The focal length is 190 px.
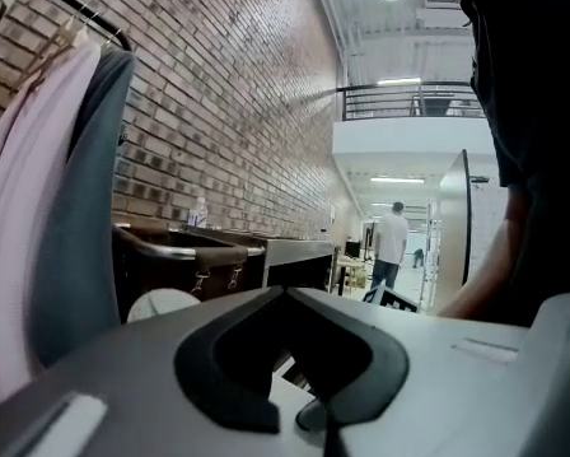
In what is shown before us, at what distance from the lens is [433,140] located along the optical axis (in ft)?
7.55

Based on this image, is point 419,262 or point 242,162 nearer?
point 242,162

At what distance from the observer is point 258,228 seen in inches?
52.98

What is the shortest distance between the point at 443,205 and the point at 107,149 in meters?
2.44

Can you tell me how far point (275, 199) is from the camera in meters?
1.51

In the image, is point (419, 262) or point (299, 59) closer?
point (299, 59)

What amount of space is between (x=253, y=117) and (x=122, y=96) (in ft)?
3.54

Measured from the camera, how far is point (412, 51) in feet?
9.30

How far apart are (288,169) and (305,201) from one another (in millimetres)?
591

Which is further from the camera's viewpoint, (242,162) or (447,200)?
(447,200)

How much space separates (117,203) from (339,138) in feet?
10.54

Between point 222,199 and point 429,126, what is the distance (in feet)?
10.64

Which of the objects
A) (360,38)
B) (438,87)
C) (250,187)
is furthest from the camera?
(360,38)

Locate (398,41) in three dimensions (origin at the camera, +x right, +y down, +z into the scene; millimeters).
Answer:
(2684, -4163, 2740)

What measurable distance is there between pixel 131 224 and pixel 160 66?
63.2 cm

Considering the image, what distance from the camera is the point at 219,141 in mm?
896

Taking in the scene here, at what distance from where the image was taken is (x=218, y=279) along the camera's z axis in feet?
1.38

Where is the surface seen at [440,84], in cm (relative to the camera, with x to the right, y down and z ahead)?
(286.6, -246.9, 228.2)

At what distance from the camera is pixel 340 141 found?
116.26 inches

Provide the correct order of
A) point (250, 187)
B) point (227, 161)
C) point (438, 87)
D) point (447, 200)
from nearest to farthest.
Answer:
point (227, 161), point (250, 187), point (447, 200), point (438, 87)

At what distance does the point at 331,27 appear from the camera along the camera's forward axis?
261.1cm

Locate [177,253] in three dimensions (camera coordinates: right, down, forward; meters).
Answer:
(-0.196, 0.051, 0.329)

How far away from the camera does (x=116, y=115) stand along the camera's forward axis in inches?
6.93
